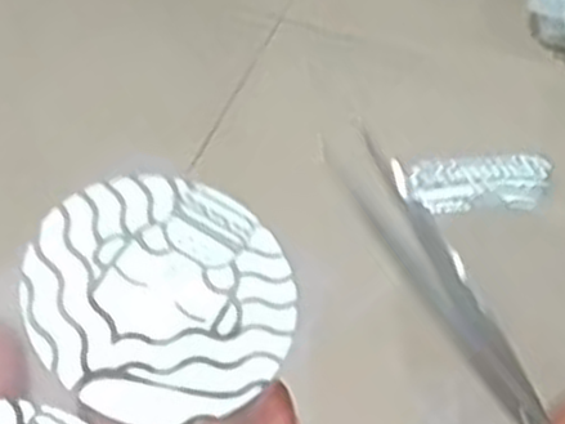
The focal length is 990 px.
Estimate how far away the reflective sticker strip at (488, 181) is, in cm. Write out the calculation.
Endpoints: (410, 187), (551, 178)
Physical size ≈ 10.9 cm
Size in the image = √((551 − 410)² + (187 − 178)²) = 141 px
Depth = focal length × physical size ÷ size in the image = 990 × 10.9 ÷ 141 = 76.5 cm
